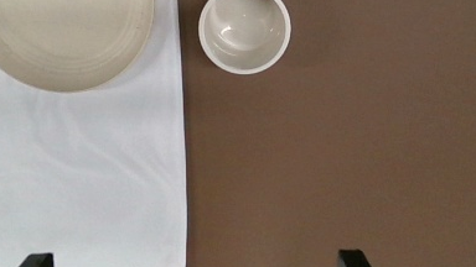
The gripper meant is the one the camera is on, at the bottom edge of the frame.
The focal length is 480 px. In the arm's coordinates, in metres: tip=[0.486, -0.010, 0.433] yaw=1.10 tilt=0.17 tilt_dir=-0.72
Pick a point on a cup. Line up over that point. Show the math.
Cup: pixel (246, 22)
Where the gripper would land: (231, 35)
Gap right in the picture ≈ 0.017 m
Gap up in the picture ≈ 0.015 m
Picture right, in the arm's axes = (cos(yaw), sin(yaw)) = (cos(1.10), sin(1.10)) = (0.454, 0.891)
Picture up, in the arm's axes = (-sin(yaw), cos(yaw)) = (-0.891, 0.454)
Move = gap right · picture right + gap up · picture up = 0.017 · (0.454, 0.891) + 0.015 · (-0.891, 0.454) = (-0.006, 0.022) m
Goal = tip + move = (0.486, -0.010) + (-0.006, 0.022) = (0.480, 0.012) m
Distance to move = √((-0.006)² + 0.022²) = 0.023 m
Lined up before the move (within 0.02 m)? 0.023 ≥ 0.02, so no
